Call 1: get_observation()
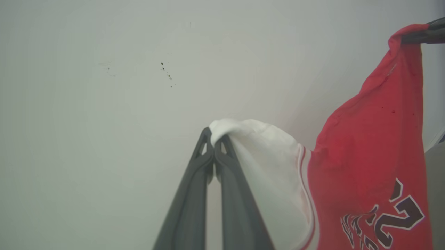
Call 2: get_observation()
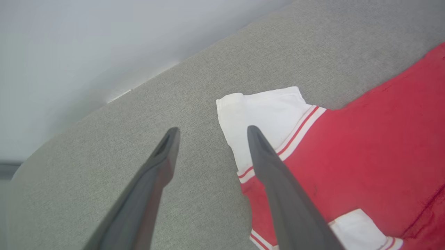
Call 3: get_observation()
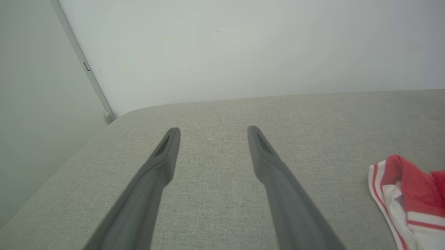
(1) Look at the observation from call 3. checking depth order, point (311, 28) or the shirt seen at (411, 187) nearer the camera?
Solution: The shirt seen at (411, 187)
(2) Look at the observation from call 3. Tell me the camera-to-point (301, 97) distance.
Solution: Approximately 433 mm
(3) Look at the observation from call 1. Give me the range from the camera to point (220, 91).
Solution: Approximately 371 mm
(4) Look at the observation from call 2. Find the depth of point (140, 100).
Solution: Approximately 317 mm
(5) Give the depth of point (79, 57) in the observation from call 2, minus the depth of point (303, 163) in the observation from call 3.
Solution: 145 mm
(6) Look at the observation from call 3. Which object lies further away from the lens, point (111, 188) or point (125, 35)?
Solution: Point (125, 35)
